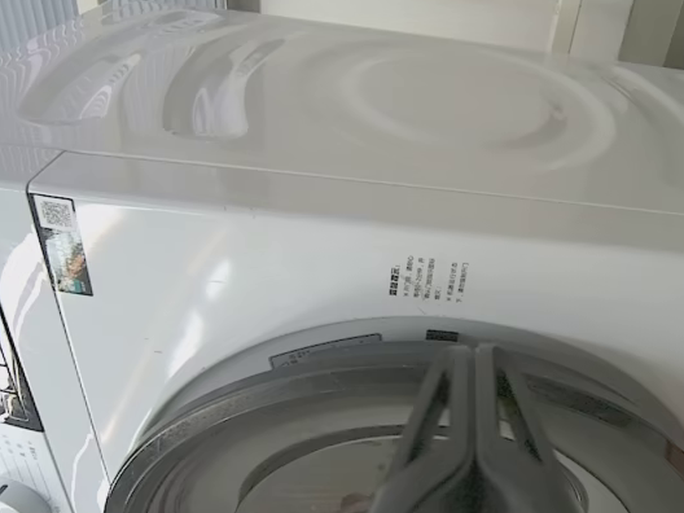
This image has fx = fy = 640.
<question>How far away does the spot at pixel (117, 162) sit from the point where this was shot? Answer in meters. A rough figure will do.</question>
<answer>0.43 m</answer>
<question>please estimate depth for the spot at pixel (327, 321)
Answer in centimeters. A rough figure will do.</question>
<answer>42 cm</answer>
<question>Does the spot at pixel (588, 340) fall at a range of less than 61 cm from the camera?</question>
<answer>yep</answer>
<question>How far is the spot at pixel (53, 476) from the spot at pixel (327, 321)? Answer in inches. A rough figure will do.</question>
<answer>10 in</answer>
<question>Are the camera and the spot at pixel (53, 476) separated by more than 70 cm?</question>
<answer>nope</answer>
